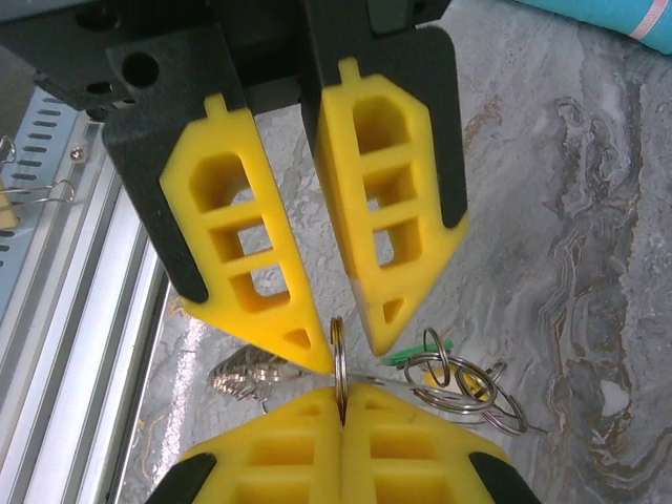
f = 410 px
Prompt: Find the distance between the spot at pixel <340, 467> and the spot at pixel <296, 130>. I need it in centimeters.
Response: 27.9

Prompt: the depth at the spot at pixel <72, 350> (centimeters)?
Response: 25.7

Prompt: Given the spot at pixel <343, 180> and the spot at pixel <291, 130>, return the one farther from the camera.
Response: spot at pixel <291, 130>

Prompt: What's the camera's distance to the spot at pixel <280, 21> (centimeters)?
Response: 8.0

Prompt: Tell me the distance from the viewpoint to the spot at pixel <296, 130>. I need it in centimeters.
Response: 30.8

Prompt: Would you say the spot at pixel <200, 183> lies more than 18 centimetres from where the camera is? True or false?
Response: false

